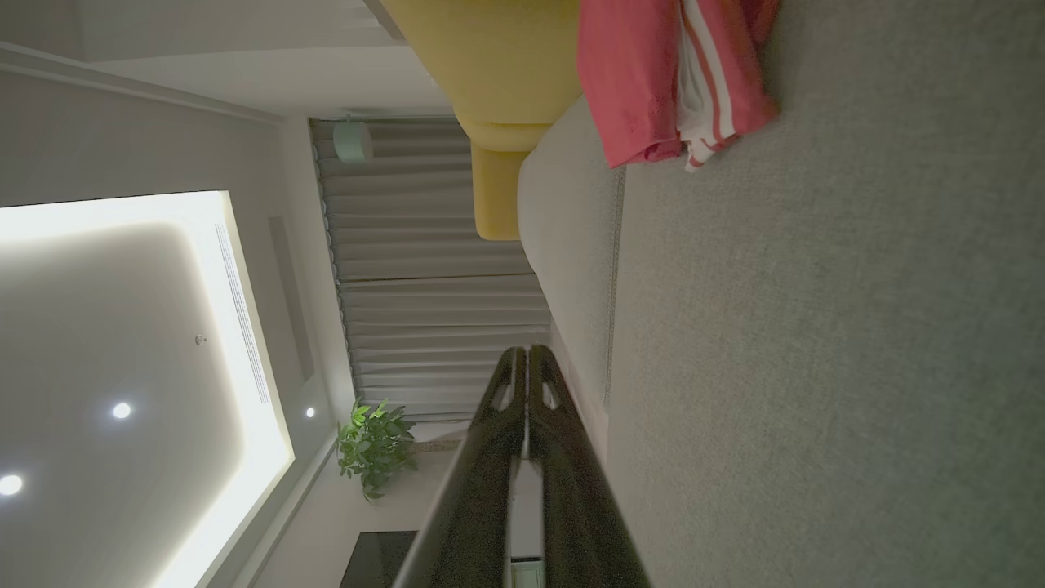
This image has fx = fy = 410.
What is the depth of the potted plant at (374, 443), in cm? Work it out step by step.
Actual span: about 58.6 cm
Endpoints: (352, 415), (396, 472)
Apparent span = sqrt((396 - 352)^2 + (472 - 415)^2) = 72 px
Distance from the camera = focal length * actual span / apparent span = 410 * 58.6 / 72 = 333.7 cm
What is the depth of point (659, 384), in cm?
28.8
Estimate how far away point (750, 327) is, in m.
0.184
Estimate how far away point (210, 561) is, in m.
2.167
